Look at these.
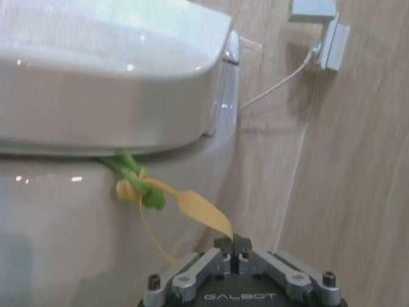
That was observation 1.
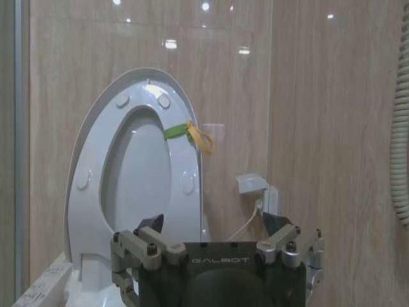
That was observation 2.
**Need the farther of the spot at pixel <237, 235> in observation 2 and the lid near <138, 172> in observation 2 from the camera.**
The spot at pixel <237, 235> in observation 2

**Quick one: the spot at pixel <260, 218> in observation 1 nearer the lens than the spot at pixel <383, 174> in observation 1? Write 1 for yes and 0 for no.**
0

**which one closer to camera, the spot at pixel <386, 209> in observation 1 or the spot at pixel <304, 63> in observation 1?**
The spot at pixel <386, 209> in observation 1

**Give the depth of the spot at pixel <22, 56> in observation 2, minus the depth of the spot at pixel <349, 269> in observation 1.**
0.425m

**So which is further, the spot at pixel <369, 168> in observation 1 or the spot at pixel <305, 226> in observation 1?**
The spot at pixel <305, 226> in observation 1

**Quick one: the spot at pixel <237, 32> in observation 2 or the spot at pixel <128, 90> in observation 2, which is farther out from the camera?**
The spot at pixel <237, 32> in observation 2

